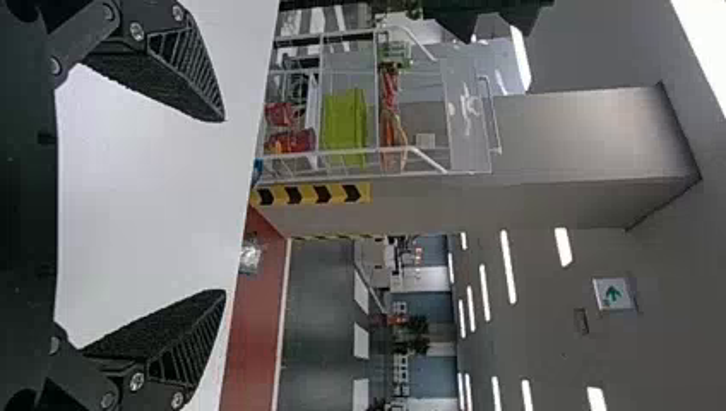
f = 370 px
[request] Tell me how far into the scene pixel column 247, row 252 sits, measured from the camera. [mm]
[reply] 2131 mm.
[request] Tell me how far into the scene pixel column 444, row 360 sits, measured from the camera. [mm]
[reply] 10072 mm.
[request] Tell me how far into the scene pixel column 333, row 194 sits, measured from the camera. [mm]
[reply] 2403 mm.
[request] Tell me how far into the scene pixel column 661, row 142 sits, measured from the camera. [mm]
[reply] 2225 mm.
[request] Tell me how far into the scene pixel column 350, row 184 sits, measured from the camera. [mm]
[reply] 2372 mm.
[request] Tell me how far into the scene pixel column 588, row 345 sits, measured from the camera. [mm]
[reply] 3599 mm.
